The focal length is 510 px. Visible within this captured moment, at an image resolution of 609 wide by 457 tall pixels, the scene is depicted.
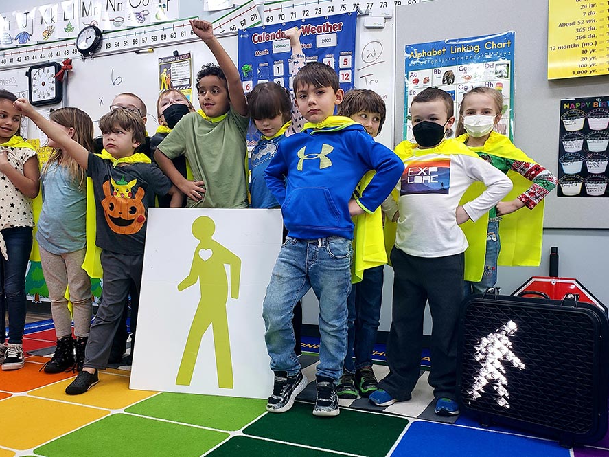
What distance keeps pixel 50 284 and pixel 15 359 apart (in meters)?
0.37

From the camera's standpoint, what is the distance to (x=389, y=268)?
287cm

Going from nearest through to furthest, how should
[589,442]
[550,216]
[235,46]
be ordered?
1. [589,442]
2. [550,216]
3. [235,46]

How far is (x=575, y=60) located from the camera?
2.43 metres

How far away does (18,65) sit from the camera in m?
3.83

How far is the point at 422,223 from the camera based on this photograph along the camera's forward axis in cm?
173

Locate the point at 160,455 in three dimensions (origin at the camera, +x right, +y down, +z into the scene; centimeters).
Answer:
(-38, 60, 136)

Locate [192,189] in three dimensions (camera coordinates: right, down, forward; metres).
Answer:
(-0.43, -0.15, 1.98)

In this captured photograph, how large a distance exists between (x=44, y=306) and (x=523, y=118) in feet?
11.2

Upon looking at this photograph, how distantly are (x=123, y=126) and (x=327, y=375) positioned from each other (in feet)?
3.94

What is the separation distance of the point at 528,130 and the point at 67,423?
92.2 inches

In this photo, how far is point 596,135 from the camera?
7.97ft

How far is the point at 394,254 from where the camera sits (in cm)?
185

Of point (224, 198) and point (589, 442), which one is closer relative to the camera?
point (589, 442)

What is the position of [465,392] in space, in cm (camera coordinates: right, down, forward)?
(51, 52, 165)

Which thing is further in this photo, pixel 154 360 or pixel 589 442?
pixel 154 360

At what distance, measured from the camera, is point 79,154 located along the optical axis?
6.44 ft

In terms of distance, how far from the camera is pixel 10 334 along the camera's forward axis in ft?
7.51

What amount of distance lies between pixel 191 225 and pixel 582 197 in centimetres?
184

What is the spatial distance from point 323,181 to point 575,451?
1.06 metres

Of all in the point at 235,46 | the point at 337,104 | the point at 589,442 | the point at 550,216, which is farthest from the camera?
the point at 235,46

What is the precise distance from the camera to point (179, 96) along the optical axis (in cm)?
237

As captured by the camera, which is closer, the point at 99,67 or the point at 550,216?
the point at 550,216
